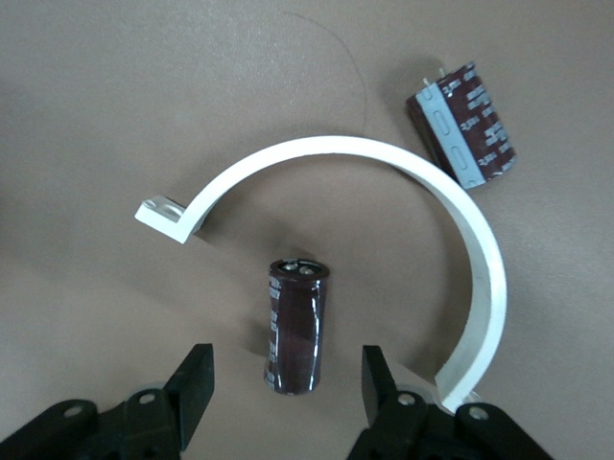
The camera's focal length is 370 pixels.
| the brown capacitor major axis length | 6.5 centimetres |
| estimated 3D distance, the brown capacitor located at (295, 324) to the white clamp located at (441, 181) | 9.0 centimetres |
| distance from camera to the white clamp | 16.0 centimetres |
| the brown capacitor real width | 2.4 centimetres |
